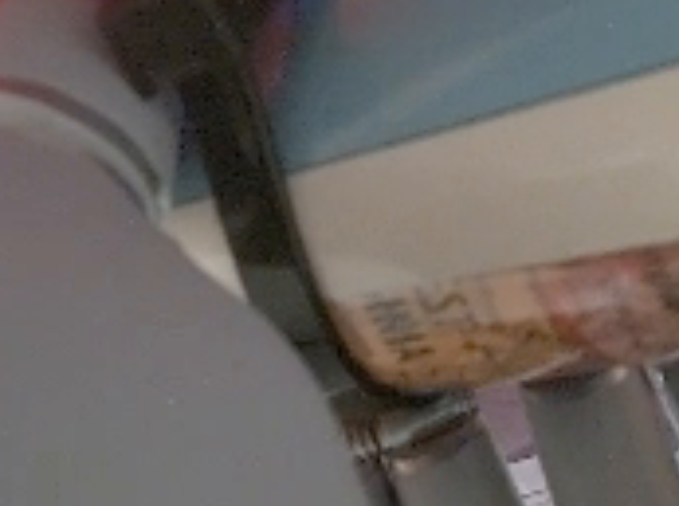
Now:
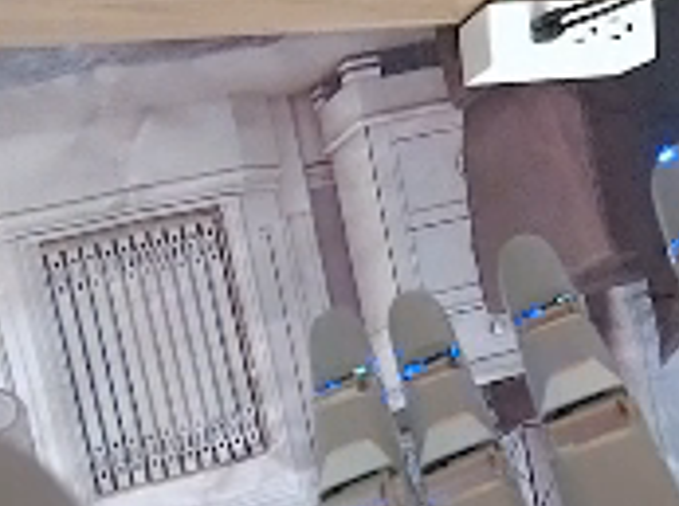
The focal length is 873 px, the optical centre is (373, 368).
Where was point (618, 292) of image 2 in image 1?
hidden
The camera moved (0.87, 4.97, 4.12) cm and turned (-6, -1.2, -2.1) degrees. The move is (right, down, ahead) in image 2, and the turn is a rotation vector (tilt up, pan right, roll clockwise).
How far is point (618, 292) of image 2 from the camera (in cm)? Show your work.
In image 1: hidden, so can't triangulate
Depth: about 81.9 cm
